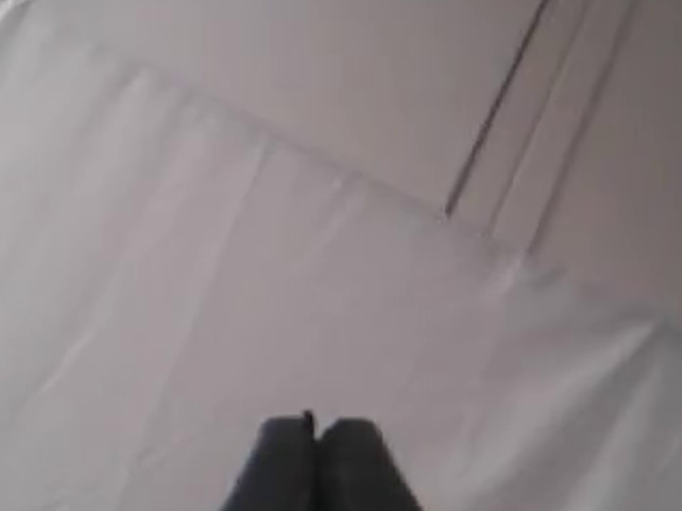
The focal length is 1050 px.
> Can you estimate how far the spot at pixel (259,3) is from the spot at pixel (37,137)?
[1] 25.8 centimeters
[2] 13.6 centimeters
1
> Would you say the spot at pixel (574,349) sits under 200 centimeters away from the camera?
[1] No
[2] Yes
2
> distance the spot at pixel (574,349) and the spot at pixel (97,407)
[1] 33.2 centimeters
[2] 23.4 centimeters
1
> What's the camera depth reading for the spot at pixel (497,287)?
[1] 29.6 centimeters
[2] 76.6 centimeters
[3] 47.6 centimeters
2
> In this picture, how far from the camera is the spot at pixel (535,456)?
[1] 44.1 centimeters
[2] 70.0 centimeters
2
